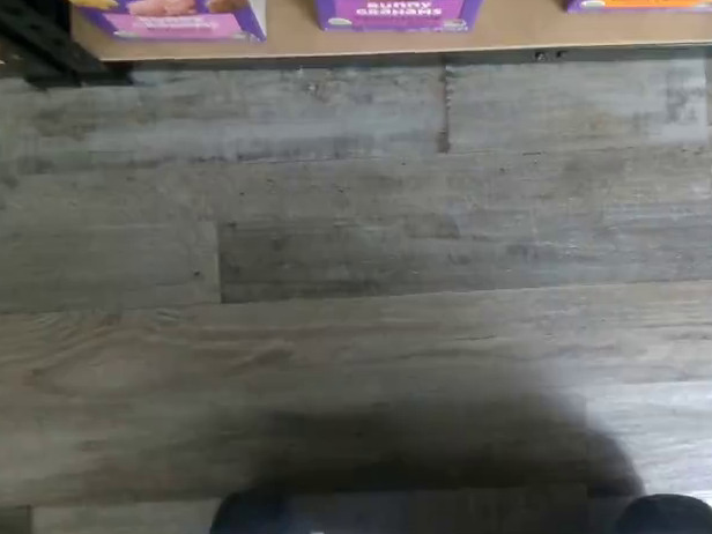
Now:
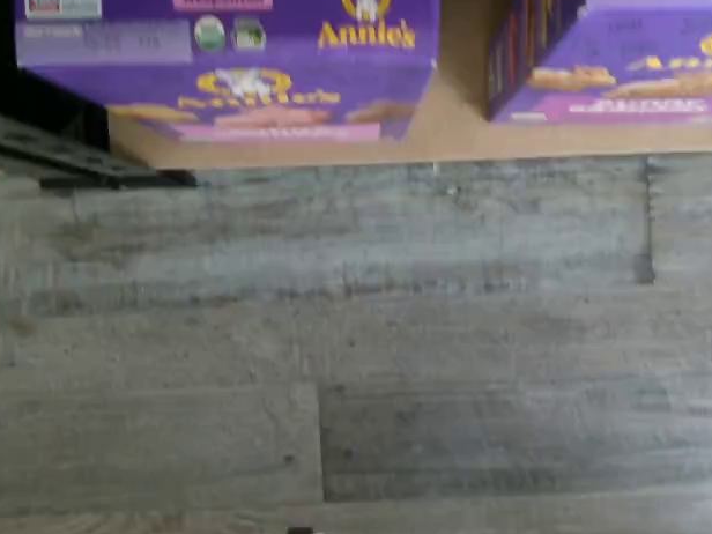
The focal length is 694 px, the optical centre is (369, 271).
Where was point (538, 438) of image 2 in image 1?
[369, 258]
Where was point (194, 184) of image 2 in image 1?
[131, 81]
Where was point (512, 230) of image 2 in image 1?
[353, 115]
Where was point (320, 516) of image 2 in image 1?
[218, 312]
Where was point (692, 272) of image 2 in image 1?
[475, 144]
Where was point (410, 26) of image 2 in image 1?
out of view
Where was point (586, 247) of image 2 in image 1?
[403, 127]
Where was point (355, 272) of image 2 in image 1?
[244, 144]
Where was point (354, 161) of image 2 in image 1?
[232, 54]
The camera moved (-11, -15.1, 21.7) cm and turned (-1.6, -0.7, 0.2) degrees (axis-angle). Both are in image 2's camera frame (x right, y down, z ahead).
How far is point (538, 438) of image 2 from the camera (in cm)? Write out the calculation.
Match in image 1: (369, 258)
Lens distortion: small
With the camera's turn undone = (369, 258) rotated by (1.6, 0.7, -0.2) degrees = (377, 239)
Parallax in y = 239 - 438 = -199 px
Pixels from centre = 239 - 271 = -32 px
Depth = (focal length * move down - pixels from centre * move ahead) / parallax = (694 * (-15.1) - (-32) * 21.7) / (-199) = (-10479.4 - (-694.4)) / (-199) = -9785 / (-199) = 49.2 cm
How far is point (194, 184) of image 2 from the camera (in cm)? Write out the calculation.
Match in image 1: (131, 81)
Lens distortion: small
With the camera's turn undone = (131, 81) rotated by (1.6, 0.7, -0.2) degrees = (138, 62)
Parallax in y = 62 - 184 = -122 px
Pixels from centre = 62 - 271 = -209 px
Depth = (focal length * move down - pixels from centre * move ahead) / parallax = (694 * (-15.1) - (-209) * 21.7) / (-122) = (-10479.4 - (-4535.3)) / (-122) = -5944.1 / (-122) = 48.7 cm
